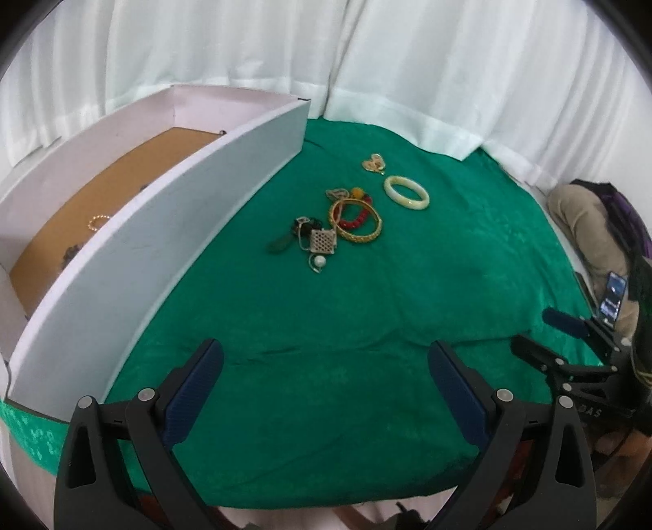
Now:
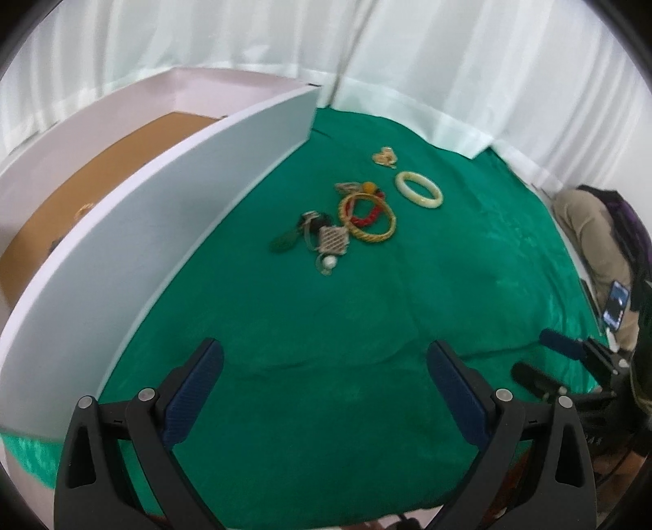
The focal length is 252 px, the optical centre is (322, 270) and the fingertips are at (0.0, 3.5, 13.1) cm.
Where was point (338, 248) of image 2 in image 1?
[327, 248]
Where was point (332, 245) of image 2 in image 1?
[321, 246]
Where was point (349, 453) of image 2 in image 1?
[337, 430]
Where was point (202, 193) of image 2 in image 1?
[204, 204]
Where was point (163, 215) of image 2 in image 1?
[170, 225]
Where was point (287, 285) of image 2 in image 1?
[282, 282]
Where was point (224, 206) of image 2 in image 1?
[224, 215]
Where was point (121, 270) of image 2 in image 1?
[135, 272]
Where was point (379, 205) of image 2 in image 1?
[366, 208]
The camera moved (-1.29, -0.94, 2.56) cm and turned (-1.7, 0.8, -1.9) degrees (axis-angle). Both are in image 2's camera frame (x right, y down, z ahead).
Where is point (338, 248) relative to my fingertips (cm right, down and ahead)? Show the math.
Match in image 1: (327, 248)
Lens distortion: small
Without the rotation = (327, 248) rotated by (1.7, -0.8, 1.9) degrees = (324, 241)
Disparity in x = 324 - 338 = -14 px
Pixels from centre = 324 - 322 = 2 px
Depth = (focal length * move right - pixels from centre * move ahead) / disparity = (252 * (-1.29) - 2 * 2.56) / (-14) = (-325.08 - 5.12) / (-14) = -330.2 / (-14) = 23.6 cm
Right of the camera = (x - centre x) * depth / focal length = (338 - 322) * 23.6 / 252 = 1.5 cm
Down from the camera = (y - centre y) * depth / focal length = (248 - 270) * 23.6 / 252 = -2.1 cm
From the fingertips = (right, down, depth) - fingertips = (1.5, -2.1, 23.6) - (0.0, 3.5, 13.1) = (1.5, -5.6, 10.5) cm
Between the fingers? no
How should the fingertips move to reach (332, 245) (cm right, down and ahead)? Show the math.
Match in image 1: (321, 246)
Lens distortion: small
Without the rotation = (321, 246) rotated by (1.7, -0.8, 1.9) degrees = (318, 238)
Disparity in x = 318 - 332 = -14 px
Pixels from centre = 318 - 322 = -4 px
Depth = (focal length * move right - pixels from centre * move ahead) / disparity = (252 * (-1.29) - (-4) * 2.56) / (-14) = (-325.08 - (-10.24)) / (-14) = -314.84 / (-14) = 22.5 cm
Right of the camera = (x - centre x) * depth / focal length = (332 - 322) * 22.5 / 252 = 0.9 cm
Down from the camera = (y - centre y) * depth / focal length = (245 - 270) * 22.5 / 252 = -2.2 cm
From the fingertips = (right, down, depth) - fingertips = (0.9, -2.2, 22.5) - (0.0, 3.5, 13.1) = (0.9, -5.7, 9.4) cm
Between the fingers? no
